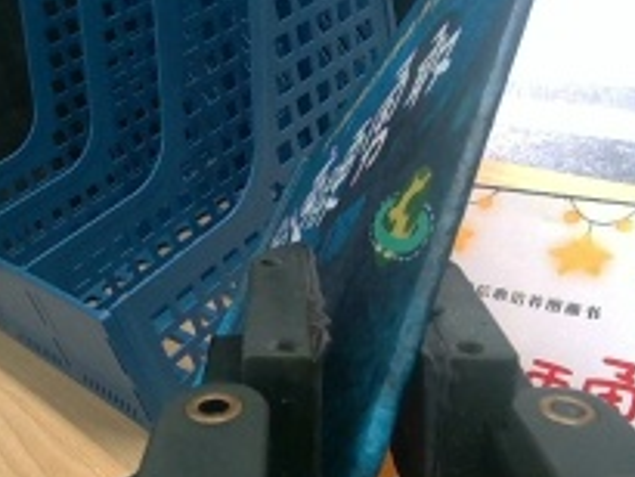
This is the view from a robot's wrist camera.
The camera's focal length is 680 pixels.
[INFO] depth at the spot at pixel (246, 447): 65 mm
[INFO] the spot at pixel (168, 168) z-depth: 429 mm
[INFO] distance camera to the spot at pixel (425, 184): 94 mm
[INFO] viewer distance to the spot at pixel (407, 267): 88 mm
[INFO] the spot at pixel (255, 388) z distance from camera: 77 mm
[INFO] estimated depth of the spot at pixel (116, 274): 419 mm
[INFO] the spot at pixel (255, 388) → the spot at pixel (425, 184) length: 37 mm
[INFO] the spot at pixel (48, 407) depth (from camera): 403 mm
